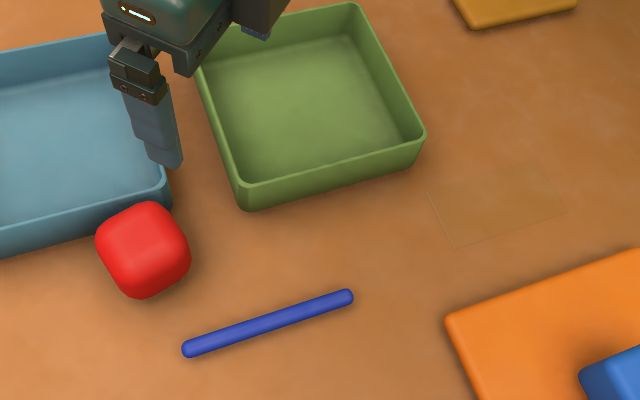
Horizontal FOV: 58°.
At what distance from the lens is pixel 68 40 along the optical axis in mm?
507

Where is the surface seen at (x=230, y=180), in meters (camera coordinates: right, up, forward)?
(-0.076, 0.017, 0.497)

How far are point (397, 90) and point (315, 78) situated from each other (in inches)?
3.53

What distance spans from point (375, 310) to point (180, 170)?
0.21 m

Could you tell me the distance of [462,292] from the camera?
489 mm

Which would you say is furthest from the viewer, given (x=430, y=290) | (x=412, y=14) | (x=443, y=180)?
(x=412, y=14)

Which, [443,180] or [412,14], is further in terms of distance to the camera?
[412,14]

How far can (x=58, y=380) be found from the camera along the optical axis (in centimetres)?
42.5

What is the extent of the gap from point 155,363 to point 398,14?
1.411ft

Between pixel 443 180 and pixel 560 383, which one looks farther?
pixel 443 180

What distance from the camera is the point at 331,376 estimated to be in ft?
1.46

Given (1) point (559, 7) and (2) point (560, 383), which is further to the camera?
(1) point (559, 7)

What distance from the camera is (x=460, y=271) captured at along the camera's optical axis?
19.59 inches

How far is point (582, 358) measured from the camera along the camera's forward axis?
45.7cm

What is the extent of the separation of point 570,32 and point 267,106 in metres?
0.35

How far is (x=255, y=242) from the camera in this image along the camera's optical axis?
0.49m

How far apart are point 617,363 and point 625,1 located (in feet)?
1.51

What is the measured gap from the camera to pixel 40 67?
52.1cm

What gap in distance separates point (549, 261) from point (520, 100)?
17.5 cm

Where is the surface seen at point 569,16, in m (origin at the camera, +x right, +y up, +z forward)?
(0.281, 0.206, 0.656)

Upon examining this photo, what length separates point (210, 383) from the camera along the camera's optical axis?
1.426 feet

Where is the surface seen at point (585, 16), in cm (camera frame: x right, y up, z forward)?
(30.0, 20.7, 65.8)

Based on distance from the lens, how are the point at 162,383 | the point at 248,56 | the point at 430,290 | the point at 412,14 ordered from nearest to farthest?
the point at 162,383, the point at 430,290, the point at 248,56, the point at 412,14
